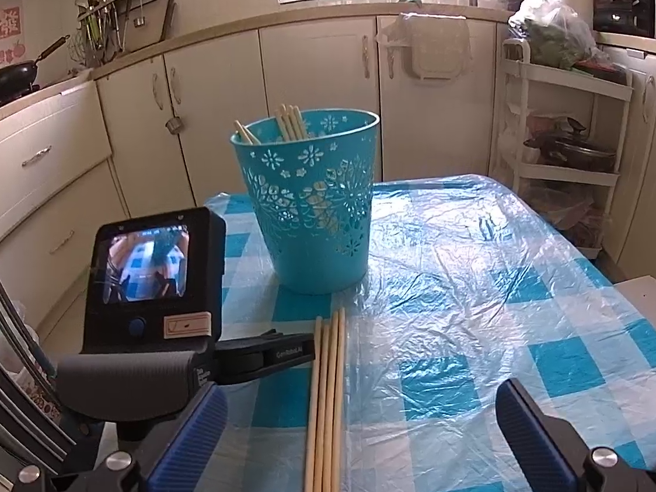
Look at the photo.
> Before the grasp: does the teal perforated basket fit within a 20 cm grip aperture? Format: JSON
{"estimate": true}
> Distance from the blue-checked table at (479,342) to the white rack at (566,173) in cm? Roughly is fine. Format: JSON
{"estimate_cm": 83}
> Please identify which of the small screen and the white rack is nearest the camera. Format: JSON
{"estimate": "small screen"}
> Kindly provide the distance between the teal perforated basket at (313,202) and the small screen at (152,272). Give it in cm. Roughly is fine. Format: JSON
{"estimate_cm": 15}
